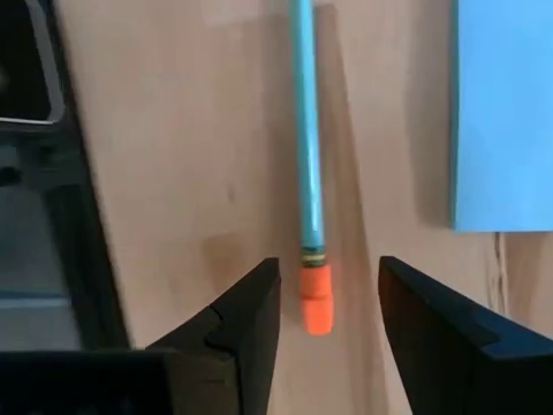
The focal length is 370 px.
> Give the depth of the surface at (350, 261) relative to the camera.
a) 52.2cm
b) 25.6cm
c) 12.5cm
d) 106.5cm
c
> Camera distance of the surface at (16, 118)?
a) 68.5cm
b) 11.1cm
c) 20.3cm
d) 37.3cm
b
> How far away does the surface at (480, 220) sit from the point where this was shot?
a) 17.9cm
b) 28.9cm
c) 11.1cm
c
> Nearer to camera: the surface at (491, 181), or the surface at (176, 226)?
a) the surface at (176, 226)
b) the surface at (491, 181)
b
